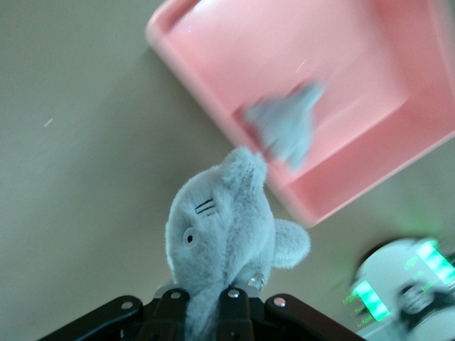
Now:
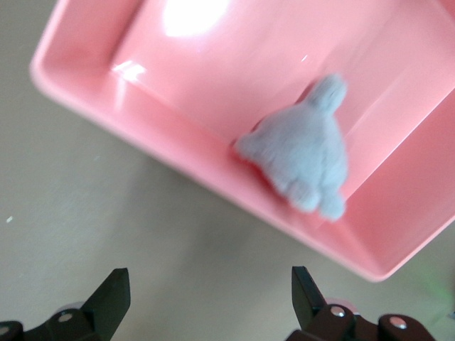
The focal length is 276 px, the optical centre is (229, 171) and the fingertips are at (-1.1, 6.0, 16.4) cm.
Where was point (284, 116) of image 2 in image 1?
[278, 100]
